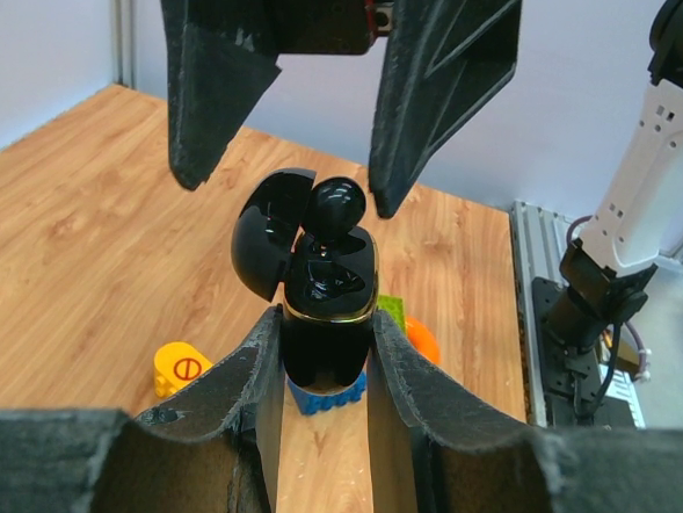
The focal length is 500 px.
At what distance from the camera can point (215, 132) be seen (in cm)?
16.2

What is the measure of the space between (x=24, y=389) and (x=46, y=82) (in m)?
0.491

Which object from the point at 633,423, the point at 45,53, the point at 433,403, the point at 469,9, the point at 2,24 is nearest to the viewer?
the point at 433,403

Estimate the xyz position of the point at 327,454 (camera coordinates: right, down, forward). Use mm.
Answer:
(-13, 176, 444)

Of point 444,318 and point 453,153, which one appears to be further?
point 453,153

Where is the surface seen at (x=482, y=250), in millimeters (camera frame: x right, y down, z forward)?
(209, -10, 746)

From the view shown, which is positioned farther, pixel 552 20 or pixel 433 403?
pixel 552 20

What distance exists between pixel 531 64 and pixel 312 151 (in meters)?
0.361

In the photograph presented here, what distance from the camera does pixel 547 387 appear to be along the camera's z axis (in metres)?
0.562

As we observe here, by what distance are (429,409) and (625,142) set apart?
33.50 inches

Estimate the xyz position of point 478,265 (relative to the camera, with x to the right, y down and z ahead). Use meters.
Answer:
(0.193, 0.012, 0.712)

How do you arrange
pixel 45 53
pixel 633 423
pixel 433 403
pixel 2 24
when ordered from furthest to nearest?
pixel 45 53, pixel 2 24, pixel 633 423, pixel 433 403

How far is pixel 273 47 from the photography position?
19.3 cm

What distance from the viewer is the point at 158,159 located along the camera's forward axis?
71.6 centimetres

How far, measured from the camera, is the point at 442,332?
0.595m

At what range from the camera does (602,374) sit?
59.9 centimetres

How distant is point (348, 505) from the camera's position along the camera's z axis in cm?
41.6

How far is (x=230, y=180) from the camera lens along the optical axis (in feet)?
2.363

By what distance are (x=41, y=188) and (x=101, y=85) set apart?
31.0 cm

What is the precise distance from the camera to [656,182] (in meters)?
0.447

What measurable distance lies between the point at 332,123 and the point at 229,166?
20.9cm

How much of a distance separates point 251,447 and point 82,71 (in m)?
0.868

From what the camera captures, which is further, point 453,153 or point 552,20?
point 453,153
